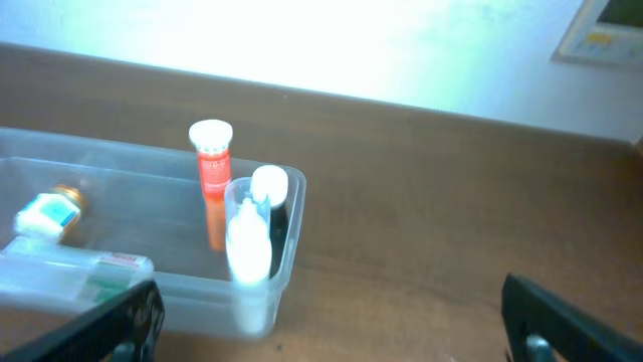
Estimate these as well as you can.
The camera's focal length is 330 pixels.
- i wonder if the white bottle seen at [248, 249] is wider than 11 millimeters
- yes
- I want to know how far the white cap seen at [211, 131] is from the white bottle seen at [248, 249]. Reply in plain English.
- The white cap seen at [211, 131] and the white bottle seen at [248, 249] sit about 107 millimeters from each other.
- How wide is the white cap seen at [211, 131], so I know how far to open the claw? Reply in plain English.
- The physical width of the white cap seen at [211, 131] comes out to 33 millimeters.
